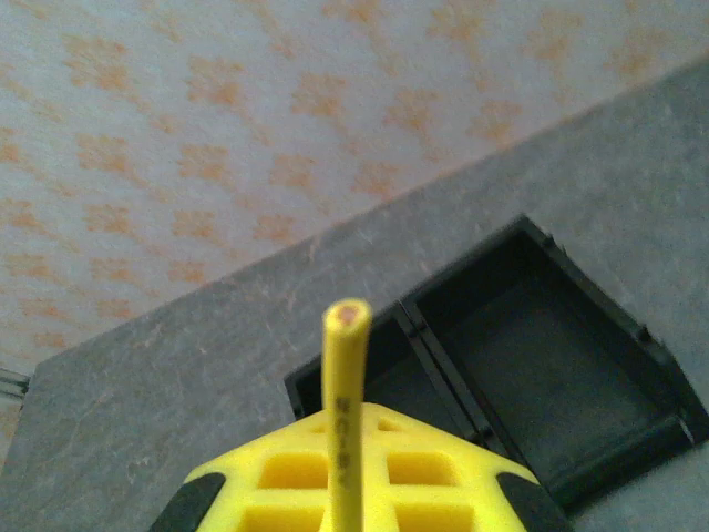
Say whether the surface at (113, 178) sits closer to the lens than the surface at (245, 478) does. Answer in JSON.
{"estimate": false}

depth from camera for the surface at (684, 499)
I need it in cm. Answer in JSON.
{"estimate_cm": 27.5}

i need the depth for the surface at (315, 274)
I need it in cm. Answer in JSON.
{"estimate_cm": 52.1}

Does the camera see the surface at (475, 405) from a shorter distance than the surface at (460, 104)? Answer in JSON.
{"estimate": true}

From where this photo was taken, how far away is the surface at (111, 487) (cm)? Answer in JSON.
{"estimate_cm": 50.6}

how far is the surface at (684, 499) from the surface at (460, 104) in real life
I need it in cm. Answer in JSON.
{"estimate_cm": 36.8}

